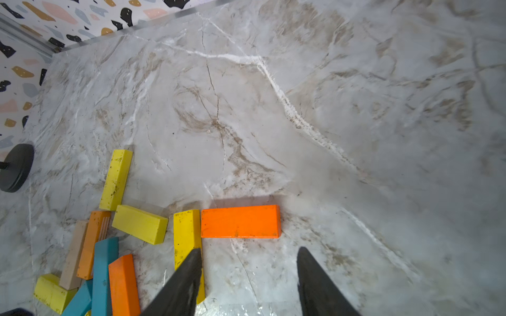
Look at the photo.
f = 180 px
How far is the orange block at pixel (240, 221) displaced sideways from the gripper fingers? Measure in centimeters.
1.0 left
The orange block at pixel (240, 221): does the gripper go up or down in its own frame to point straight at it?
down
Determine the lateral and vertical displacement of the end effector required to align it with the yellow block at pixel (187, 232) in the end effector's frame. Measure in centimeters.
7.3 left, 7.7 down
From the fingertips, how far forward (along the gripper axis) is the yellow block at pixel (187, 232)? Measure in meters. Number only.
0.084
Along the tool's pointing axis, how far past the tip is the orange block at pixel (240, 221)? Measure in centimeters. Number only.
7.4
